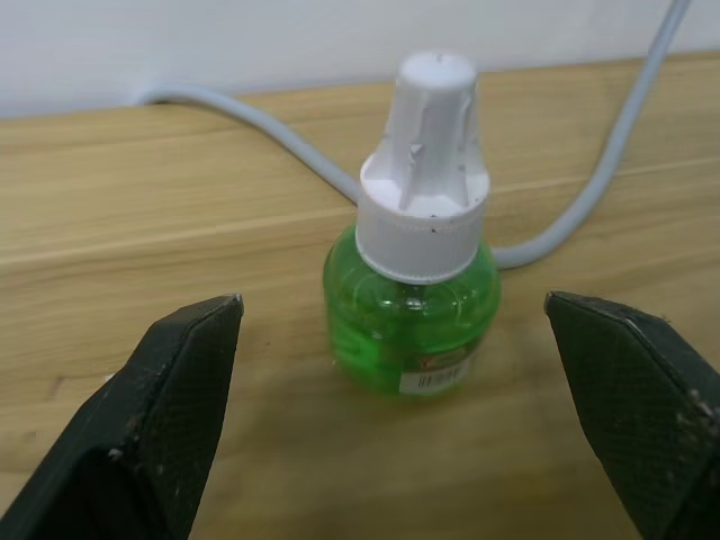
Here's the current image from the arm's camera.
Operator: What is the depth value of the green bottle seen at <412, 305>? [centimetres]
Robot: I'd say 8.8 cm.
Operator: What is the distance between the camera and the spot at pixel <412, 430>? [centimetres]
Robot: It's 10.1 cm away.
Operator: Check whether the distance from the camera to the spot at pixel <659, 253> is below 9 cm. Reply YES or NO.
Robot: NO
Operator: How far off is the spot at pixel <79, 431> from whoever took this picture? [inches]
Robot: 2.2 in from the camera.
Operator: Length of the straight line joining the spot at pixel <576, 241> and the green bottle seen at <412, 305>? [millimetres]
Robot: 85 mm or so.
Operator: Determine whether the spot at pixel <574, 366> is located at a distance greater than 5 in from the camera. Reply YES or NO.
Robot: NO
